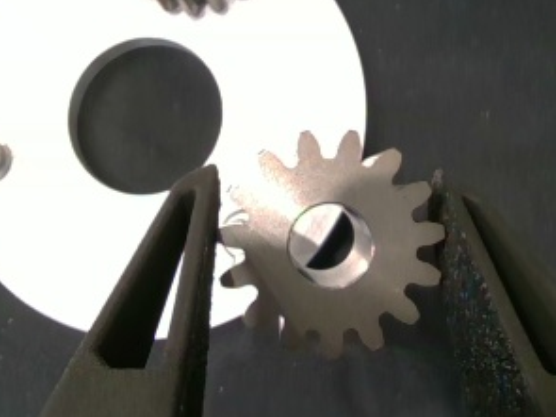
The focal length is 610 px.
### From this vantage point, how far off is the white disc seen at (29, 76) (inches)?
Depth: 7.8 inches.

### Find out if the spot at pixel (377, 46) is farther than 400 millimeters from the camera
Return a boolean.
false

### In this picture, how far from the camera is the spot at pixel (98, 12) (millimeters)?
Close to 197 millimeters.

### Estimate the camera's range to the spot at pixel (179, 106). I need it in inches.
Somewhere near 7.8 inches.

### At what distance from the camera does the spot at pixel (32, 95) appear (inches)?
That's 7.7 inches.

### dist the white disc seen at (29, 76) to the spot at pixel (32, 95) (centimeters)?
Around 0.7 centimeters.

